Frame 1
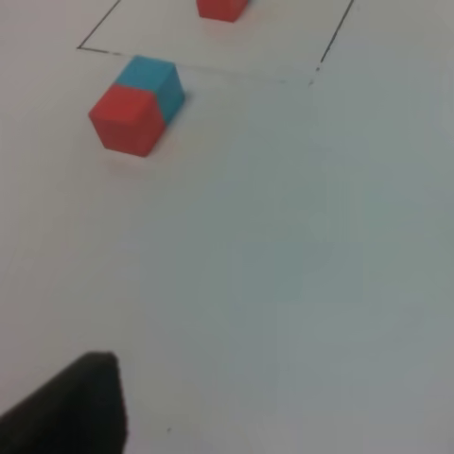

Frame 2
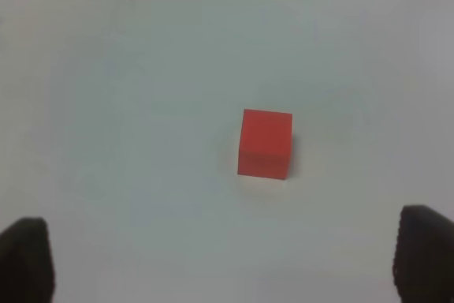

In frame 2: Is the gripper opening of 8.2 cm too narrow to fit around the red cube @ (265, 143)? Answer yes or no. No.
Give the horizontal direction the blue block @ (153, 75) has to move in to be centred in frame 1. Right.
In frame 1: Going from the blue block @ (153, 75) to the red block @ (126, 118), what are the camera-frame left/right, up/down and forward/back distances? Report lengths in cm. 1.2 cm left / 4.5 cm down / 3.5 cm back.
